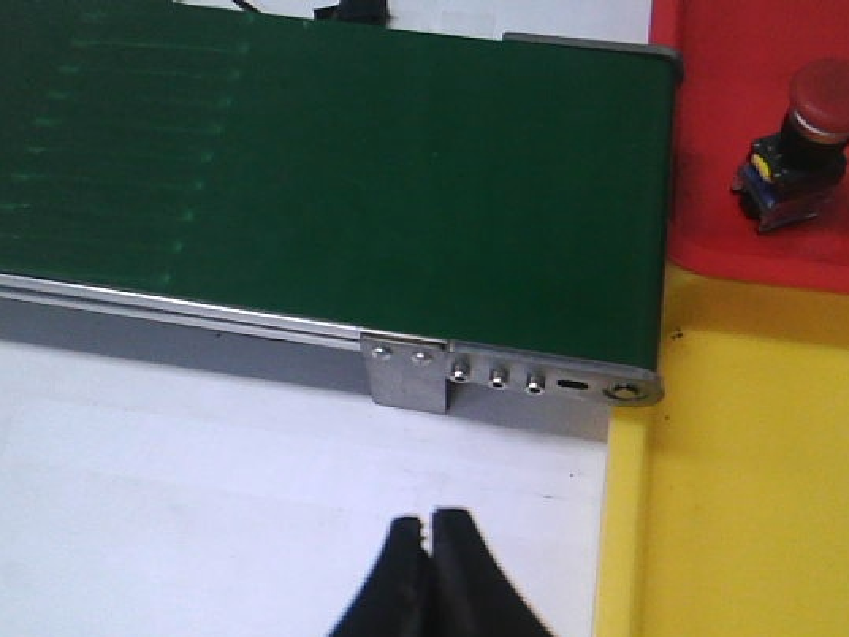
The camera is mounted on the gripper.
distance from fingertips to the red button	28.9 centimeters
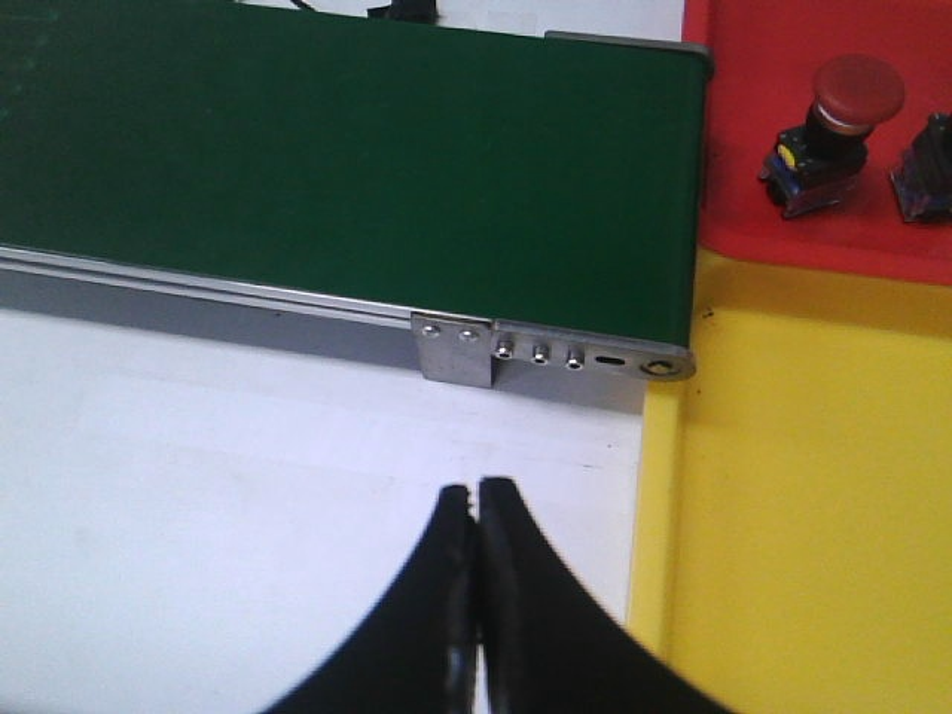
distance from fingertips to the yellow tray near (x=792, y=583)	24.0 centimeters
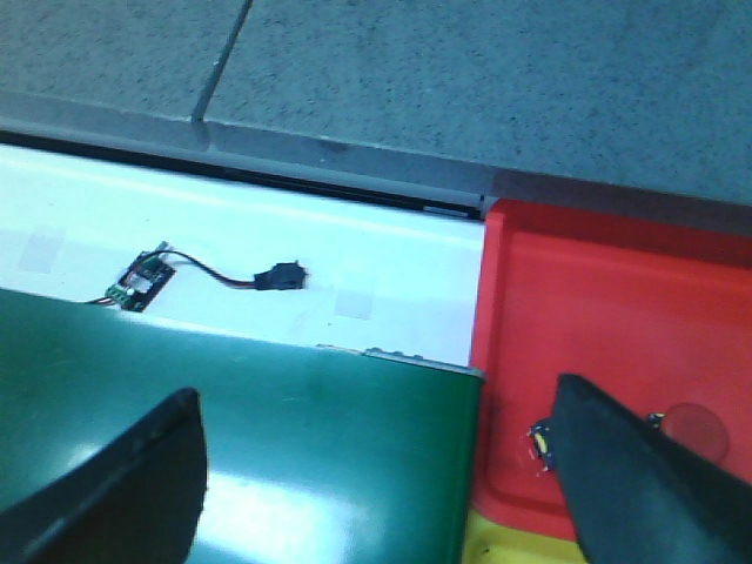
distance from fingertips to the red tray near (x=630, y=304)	40.0 centimeters
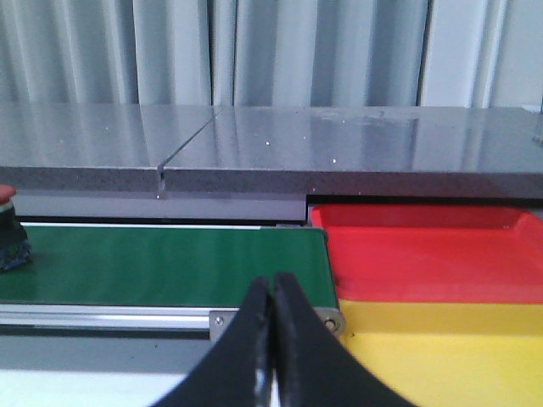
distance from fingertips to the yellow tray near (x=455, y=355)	33.8 centimeters
